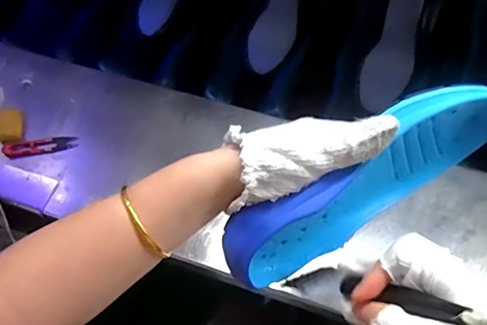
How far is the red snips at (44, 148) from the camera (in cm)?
69.3
